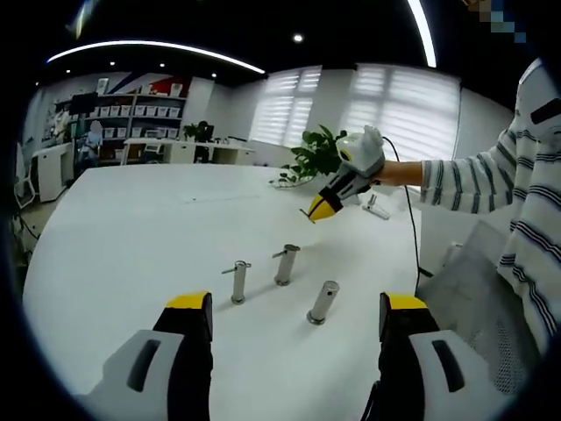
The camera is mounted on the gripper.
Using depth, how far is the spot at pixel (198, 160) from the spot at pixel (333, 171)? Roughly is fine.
142 in
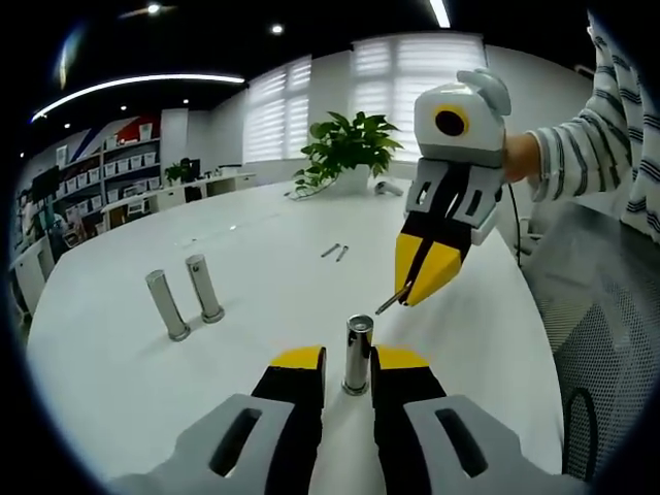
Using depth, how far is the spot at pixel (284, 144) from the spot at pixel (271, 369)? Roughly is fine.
145 in
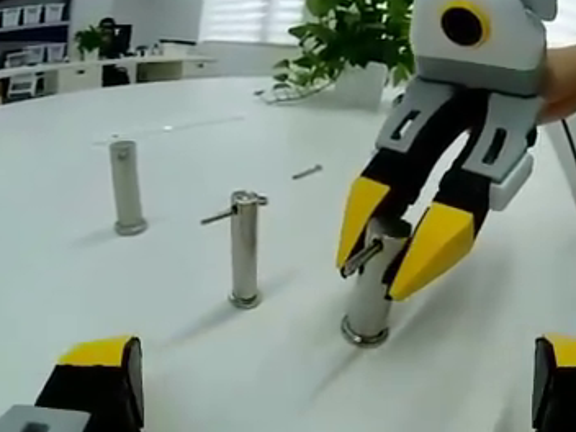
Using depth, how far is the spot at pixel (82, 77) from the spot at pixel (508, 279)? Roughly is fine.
118 in
